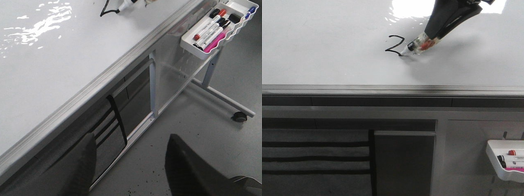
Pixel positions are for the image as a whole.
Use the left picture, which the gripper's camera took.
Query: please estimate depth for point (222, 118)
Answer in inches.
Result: Roughly 44.9 inches.
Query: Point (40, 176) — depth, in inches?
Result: Roughly 2.8 inches.
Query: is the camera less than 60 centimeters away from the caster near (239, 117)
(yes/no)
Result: No.
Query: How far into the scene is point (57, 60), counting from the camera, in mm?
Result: Roughly 269 millimeters.
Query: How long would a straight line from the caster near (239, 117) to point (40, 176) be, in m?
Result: Roughly 1.202 meters.
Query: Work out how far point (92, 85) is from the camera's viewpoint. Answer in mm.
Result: Roughly 300 millimeters.
